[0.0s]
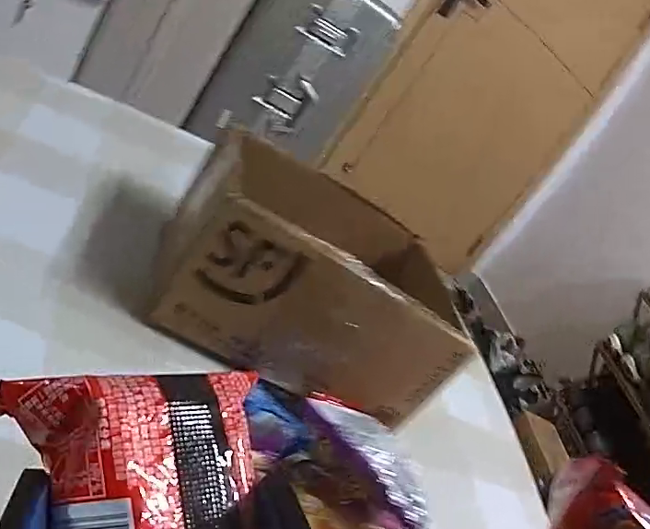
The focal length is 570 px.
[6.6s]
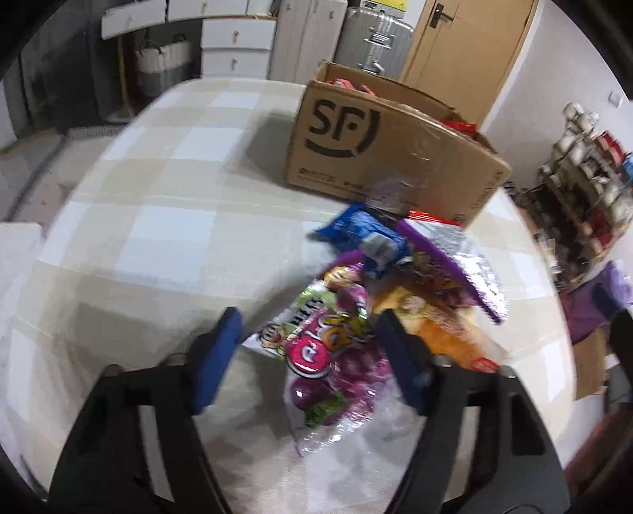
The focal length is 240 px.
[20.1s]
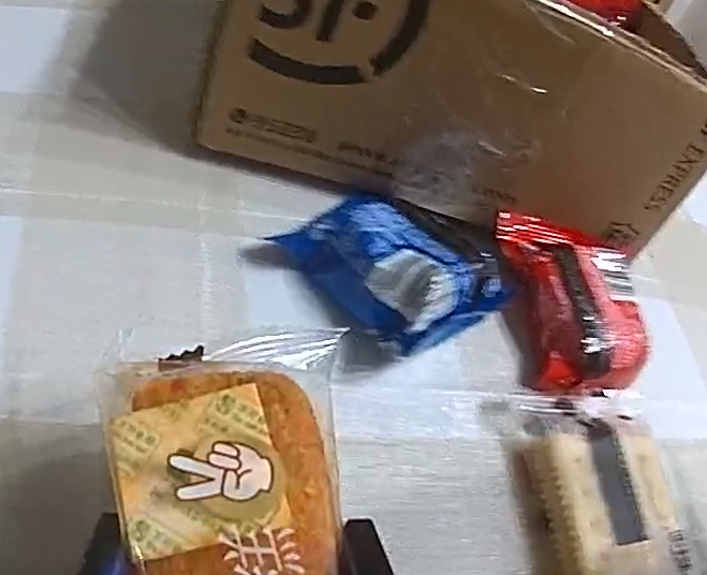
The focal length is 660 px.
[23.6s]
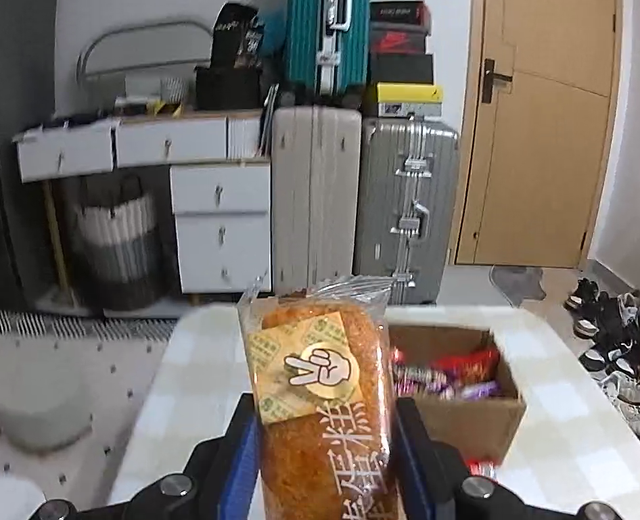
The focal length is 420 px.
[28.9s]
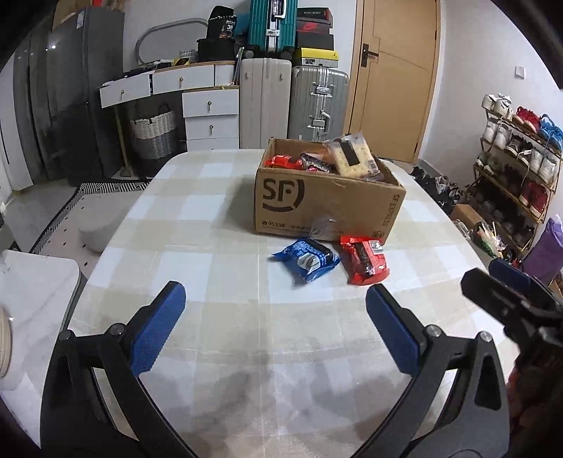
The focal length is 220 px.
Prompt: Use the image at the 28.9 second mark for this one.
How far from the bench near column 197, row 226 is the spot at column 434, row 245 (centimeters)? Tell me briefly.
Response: 41.2 centimeters

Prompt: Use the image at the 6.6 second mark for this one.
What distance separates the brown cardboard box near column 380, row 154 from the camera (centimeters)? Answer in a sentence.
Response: It's roughly 17.6 centimeters from the lens.

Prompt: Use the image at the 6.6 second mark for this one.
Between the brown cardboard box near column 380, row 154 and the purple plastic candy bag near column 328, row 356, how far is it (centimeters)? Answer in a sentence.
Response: The distance is about 14.9 centimeters.

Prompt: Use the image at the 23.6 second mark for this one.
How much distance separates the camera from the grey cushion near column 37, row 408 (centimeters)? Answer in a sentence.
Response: That's 76.0 centimeters.

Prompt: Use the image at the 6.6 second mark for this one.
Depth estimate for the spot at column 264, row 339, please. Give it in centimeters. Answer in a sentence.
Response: Its depth is about 12.0 centimeters.

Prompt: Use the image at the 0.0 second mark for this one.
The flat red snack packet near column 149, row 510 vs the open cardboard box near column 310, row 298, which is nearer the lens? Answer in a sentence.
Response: Pretty sure it's the flat red snack packet.

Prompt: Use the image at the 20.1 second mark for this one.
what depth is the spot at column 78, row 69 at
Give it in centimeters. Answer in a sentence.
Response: It's about 25.0 centimeters away.

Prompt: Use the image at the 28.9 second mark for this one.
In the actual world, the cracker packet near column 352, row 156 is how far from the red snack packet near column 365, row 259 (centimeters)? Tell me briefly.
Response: approx 14.5 centimeters

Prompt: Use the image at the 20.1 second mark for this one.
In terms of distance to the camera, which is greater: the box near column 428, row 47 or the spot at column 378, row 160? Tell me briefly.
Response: Probably the spot at column 378, row 160.

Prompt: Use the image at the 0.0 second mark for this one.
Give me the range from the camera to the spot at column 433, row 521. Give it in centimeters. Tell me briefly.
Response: About 38.1 centimeters from the camera.

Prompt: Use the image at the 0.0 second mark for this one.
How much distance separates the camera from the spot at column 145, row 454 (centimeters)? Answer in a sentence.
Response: Its depth is about 9.4 centimeters.

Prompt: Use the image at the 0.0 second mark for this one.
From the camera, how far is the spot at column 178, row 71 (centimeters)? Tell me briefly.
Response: Roughly 127.3 centimeters from the viewpoint.

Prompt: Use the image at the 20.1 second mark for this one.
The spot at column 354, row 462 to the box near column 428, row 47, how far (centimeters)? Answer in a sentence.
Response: I'd say 13.1 centimeters.

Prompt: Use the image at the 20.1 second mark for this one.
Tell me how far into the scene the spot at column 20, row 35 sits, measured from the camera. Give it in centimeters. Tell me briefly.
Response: 25.3 centimeters from the camera.

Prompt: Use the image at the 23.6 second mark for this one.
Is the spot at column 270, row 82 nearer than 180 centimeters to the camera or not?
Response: yes

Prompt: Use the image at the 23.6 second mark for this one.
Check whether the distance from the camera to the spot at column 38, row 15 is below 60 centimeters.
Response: no

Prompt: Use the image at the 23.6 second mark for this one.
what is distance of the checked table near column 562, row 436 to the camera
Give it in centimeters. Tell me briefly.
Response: Maybe 43.8 centimeters.

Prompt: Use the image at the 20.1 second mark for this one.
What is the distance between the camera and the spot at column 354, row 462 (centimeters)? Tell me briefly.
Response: Around 18.3 centimeters.

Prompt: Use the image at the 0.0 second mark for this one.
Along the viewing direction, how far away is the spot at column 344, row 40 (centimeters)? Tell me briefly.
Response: Close to 132.0 centimeters.

